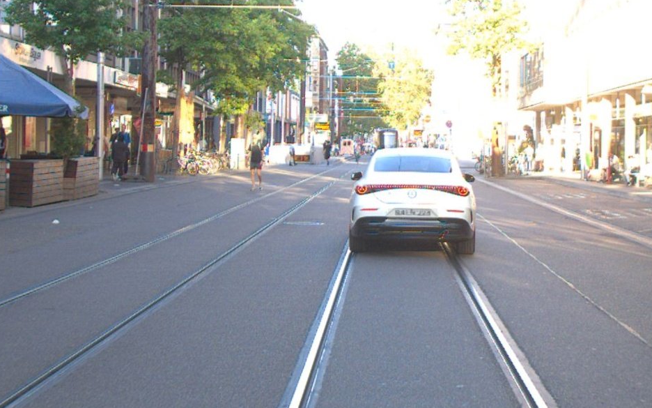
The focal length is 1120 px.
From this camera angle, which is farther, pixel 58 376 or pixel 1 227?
pixel 1 227

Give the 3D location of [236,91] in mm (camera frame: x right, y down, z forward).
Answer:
(-4827, -5838, 60970)

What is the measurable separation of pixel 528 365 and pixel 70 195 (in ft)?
70.7

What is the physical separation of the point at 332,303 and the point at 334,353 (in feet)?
8.68

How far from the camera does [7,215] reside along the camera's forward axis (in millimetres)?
22848

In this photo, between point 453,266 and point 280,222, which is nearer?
point 453,266

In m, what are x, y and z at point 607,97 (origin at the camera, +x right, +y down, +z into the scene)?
(13.15, -4.73, 51.75)

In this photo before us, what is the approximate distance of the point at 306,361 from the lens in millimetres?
8020

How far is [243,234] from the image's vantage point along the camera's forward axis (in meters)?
19.5

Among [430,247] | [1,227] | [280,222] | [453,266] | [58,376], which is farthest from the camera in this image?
[280,222]

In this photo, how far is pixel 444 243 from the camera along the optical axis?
15.6 metres

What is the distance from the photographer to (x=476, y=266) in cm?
1435

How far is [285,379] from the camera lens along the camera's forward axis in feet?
24.5

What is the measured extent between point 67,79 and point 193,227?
17175mm

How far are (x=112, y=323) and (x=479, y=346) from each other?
3212 millimetres

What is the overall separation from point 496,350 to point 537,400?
1.54 metres

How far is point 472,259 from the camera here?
1527 cm

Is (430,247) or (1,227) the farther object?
(1,227)

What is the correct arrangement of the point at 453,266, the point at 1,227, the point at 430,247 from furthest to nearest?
the point at 1,227, the point at 430,247, the point at 453,266

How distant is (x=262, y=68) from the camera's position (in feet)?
229

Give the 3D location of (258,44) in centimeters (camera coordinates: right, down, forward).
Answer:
(-354, -788, 5857)

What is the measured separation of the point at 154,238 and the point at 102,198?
465 inches

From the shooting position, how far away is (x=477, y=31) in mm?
59743
